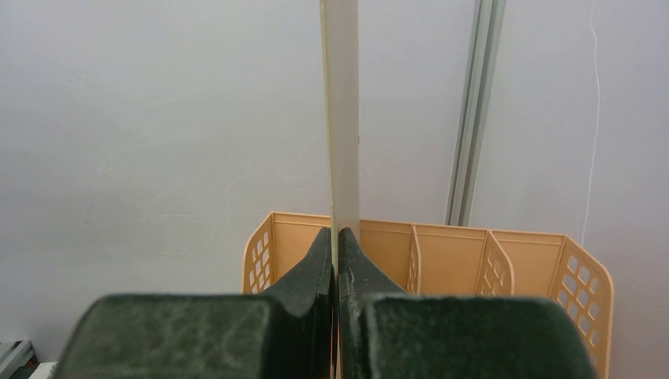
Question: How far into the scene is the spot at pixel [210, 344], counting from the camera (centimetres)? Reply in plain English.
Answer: Looks like 3.1 cm.

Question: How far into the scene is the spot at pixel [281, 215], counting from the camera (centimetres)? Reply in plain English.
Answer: Looks like 39.1 cm.

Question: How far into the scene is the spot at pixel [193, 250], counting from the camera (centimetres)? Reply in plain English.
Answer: Looks like 55.5 cm.

